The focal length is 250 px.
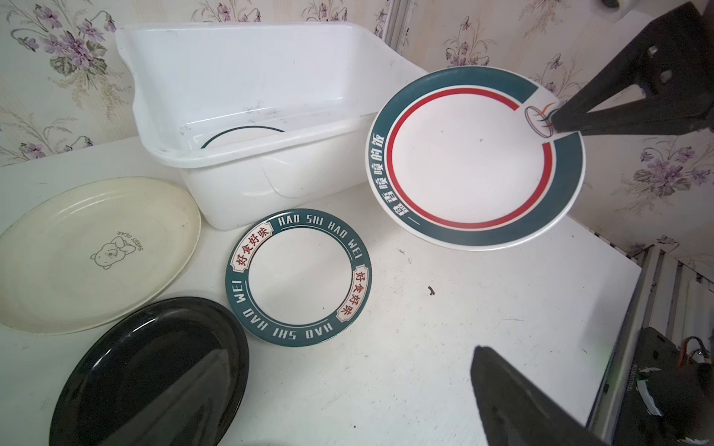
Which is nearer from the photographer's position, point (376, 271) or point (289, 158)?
point (289, 158)

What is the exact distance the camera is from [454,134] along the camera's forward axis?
249 millimetres

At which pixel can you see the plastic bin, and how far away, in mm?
(270, 65), 494 mm

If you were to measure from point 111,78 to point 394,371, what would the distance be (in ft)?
1.936

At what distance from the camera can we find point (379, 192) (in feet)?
0.745

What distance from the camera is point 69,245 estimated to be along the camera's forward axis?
302 millimetres

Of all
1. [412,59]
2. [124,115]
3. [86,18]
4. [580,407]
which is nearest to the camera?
[580,407]

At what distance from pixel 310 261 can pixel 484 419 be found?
0.273 meters

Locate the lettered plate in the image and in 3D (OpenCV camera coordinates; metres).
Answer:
(297, 275), at (-0.070, 0.068, 0.325)

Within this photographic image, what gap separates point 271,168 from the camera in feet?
0.971

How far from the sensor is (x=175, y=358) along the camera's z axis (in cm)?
25.1

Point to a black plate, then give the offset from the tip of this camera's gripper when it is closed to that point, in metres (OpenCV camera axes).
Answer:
(155, 374), offset (-0.189, 0.089, 0.147)

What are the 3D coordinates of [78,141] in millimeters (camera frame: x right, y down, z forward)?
(-454, -122, 415)

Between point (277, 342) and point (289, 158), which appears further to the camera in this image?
point (289, 158)

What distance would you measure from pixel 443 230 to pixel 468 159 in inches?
3.03

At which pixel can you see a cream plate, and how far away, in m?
[89,255], 0.299 m

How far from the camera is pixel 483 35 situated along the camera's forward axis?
0.567m

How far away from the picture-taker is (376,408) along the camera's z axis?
25.9 centimetres

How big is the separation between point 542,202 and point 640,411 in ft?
0.978

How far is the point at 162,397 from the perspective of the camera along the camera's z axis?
0.070 metres

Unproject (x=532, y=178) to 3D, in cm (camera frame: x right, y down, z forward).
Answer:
(15.6, -3.3, 21.6)
